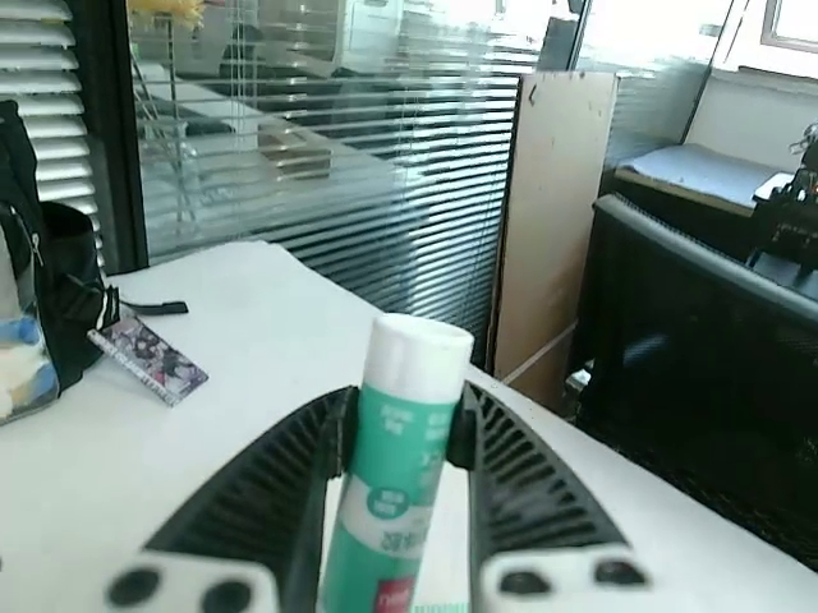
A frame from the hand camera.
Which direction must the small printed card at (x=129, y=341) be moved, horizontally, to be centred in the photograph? Right.
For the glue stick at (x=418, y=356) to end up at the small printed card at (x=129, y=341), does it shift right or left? Left.
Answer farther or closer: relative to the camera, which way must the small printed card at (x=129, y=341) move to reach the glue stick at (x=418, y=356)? Closer.
